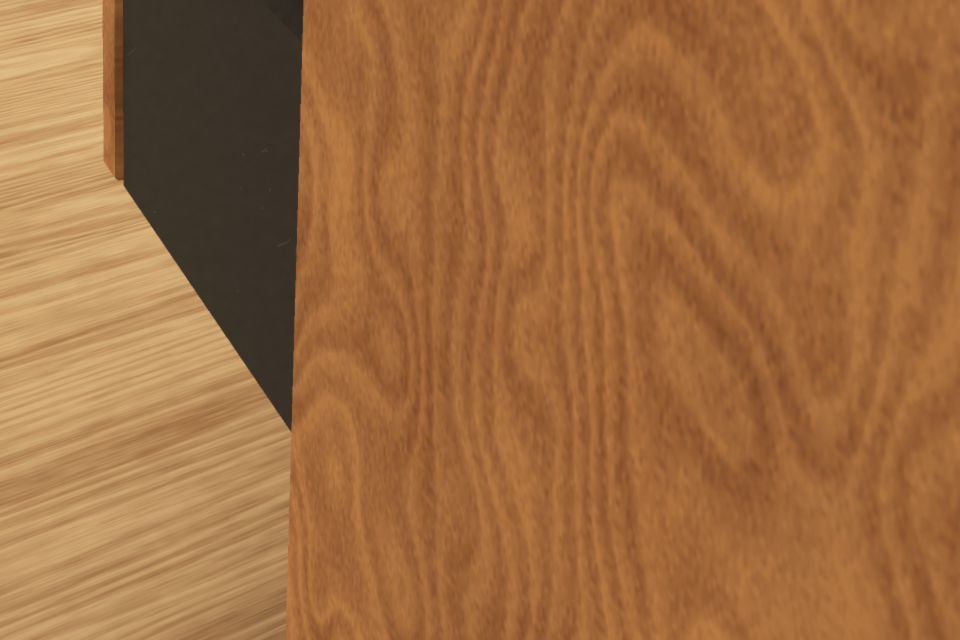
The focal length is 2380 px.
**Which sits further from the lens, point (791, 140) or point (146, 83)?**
point (146, 83)

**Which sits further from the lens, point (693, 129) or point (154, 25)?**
point (154, 25)

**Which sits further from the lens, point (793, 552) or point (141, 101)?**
point (141, 101)

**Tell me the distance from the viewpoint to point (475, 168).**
12.4 inches

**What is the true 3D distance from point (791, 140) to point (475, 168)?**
3.4 inches

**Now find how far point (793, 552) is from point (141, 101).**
12.7 inches

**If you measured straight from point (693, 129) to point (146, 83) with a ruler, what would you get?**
11.7 inches

